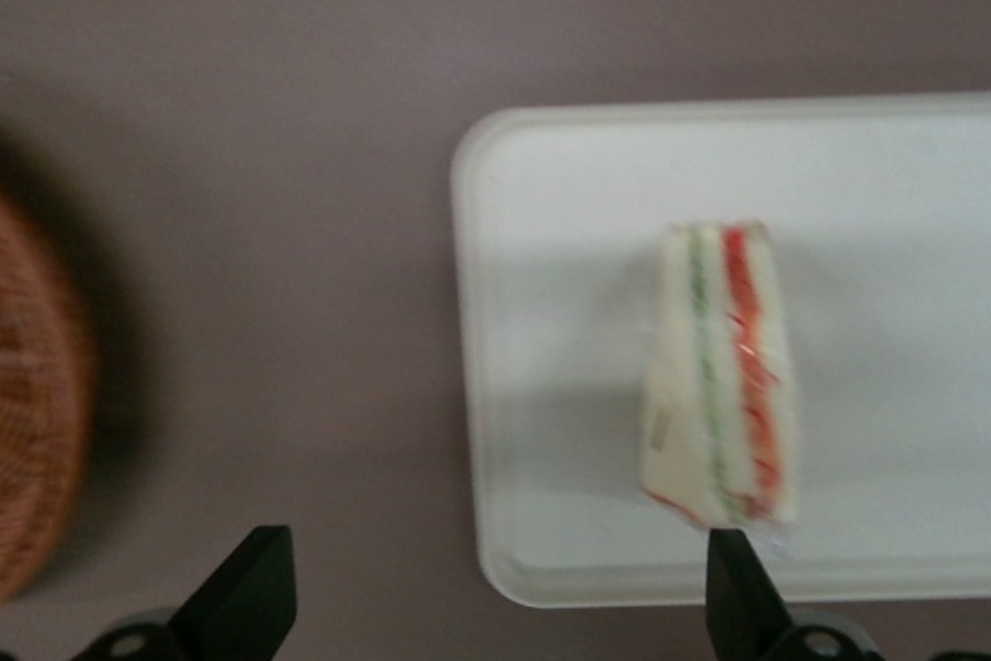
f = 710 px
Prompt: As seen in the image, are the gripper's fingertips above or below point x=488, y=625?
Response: In the image, the gripper's fingertips are above point x=488, y=625.

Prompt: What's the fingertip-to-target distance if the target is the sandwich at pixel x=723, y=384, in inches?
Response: Straight-line range from the fingertips to the sandwich at pixel x=723, y=384: 6.1 in.

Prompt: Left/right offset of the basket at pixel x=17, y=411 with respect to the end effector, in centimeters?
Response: The lateral offset of the basket at pixel x=17, y=411 from the gripper fingertips is 26.8 cm left.

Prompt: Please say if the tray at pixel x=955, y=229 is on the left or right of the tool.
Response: With the gripper as reference, the tray at pixel x=955, y=229 sits to the right.

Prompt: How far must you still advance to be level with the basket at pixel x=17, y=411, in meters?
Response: Looking down the gripper's axis, the fingertips are behind the basket at pixel x=17, y=411 by 0.199 m.

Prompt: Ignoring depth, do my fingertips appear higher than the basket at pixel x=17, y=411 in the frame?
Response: No.

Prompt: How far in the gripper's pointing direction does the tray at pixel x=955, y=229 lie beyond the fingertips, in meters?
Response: Looking down the gripper's axis, the fingertips are behind the tray at pixel x=955, y=229 by 0.199 m.

